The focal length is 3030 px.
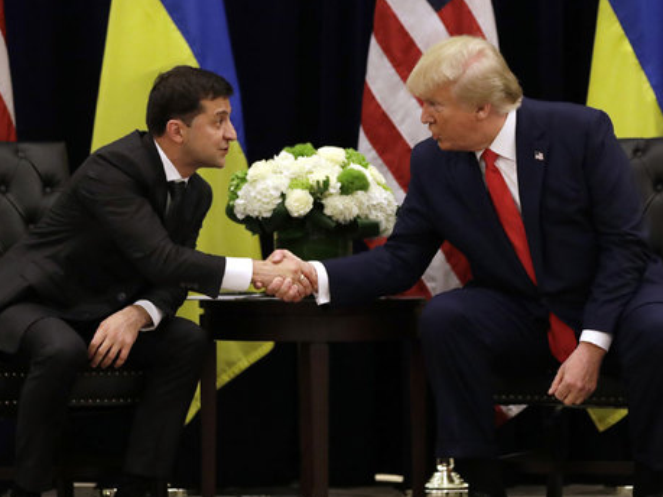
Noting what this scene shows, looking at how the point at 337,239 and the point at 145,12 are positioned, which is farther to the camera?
the point at 145,12

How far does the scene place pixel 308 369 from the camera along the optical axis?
8984mm

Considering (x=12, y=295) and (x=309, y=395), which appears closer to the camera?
(x=12, y=295)

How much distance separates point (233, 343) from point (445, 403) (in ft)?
7.94

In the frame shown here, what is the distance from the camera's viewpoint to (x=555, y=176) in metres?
7.47

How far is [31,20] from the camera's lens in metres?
10.3

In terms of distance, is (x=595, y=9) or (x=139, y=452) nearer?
(x=139, y=452)

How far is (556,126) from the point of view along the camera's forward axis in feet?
24.7

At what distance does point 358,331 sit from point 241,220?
62 centimetres

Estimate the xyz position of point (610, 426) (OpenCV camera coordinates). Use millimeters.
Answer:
(918, 588, 9979)

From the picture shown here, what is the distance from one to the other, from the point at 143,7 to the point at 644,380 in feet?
10.5

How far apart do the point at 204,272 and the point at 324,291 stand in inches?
13.1

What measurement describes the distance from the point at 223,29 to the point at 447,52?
239 cm

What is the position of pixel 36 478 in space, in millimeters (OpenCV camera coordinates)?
(-698, 546, 7183)

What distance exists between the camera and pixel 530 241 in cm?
751

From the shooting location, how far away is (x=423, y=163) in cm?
780

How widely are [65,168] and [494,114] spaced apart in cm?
191

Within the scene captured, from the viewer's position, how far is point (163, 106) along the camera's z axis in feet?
25.2

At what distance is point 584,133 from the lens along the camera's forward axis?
7.49 m

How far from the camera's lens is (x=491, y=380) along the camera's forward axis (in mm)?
7384

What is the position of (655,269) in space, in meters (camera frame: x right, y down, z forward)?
(0.80, 0.05, 7.46)
